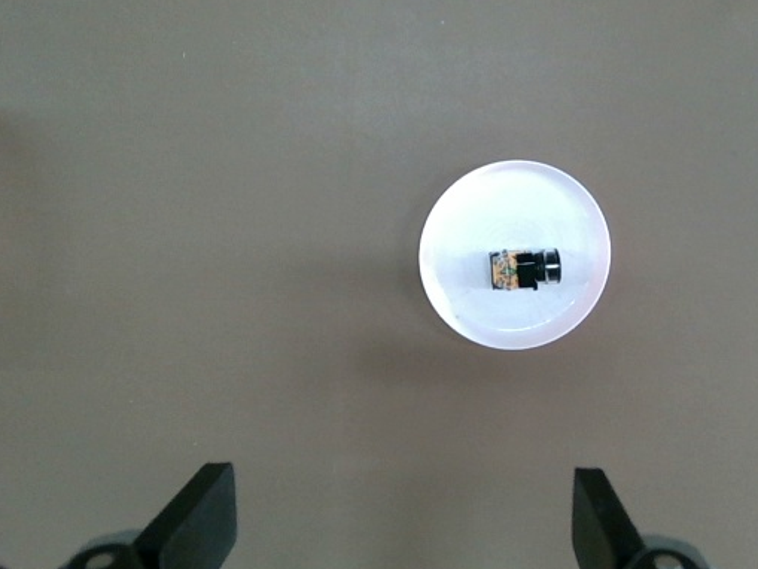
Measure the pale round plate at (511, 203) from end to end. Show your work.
True size ≈ 18.5 cm
Edges: (419, 255), (609, 255)
Size in pixels = 609 - 419 = 190 px
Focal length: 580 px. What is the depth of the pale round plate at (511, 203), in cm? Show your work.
Distance from the camera = focal length * true size / size in pixels = 580 * 18.5 / 190 = 56.5 cm
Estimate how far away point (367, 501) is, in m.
0.621
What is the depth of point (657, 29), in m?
0.538
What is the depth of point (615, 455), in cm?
61.8
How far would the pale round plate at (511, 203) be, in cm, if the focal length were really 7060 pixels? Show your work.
Distance from the camera = focal length * true size / size in pixels = 7060 * 18.5 / 190 = 687.4 cm
